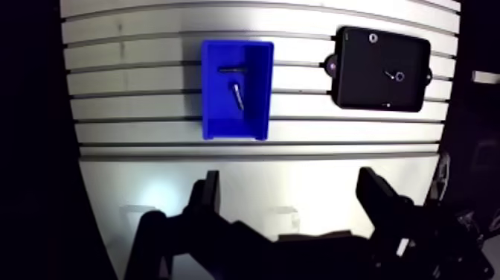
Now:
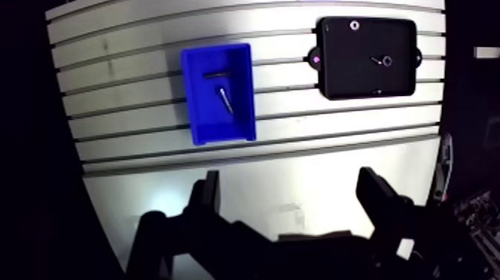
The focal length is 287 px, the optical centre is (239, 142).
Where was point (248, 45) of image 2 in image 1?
[271, 43]
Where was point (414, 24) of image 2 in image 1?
[429, 43]
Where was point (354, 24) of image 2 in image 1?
[373, 36]
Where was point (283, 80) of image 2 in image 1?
[297, 83]
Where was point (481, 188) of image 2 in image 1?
[465, 208]
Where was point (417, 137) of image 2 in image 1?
[417, 153]
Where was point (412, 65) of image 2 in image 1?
[422, 83]
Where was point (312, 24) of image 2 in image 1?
[333, 31]
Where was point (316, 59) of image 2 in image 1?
[332, 67]
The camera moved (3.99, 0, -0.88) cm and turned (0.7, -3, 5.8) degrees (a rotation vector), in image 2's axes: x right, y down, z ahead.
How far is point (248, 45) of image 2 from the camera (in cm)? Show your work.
In image 1: (271, 43)
Lens distortion: too large to triangulate
Depth ≈ 39.8 cm
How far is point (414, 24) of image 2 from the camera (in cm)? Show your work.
In image 1: (429, 43)
Lens distortion: too large to triangulate
Depth ≈ 43.2 cm
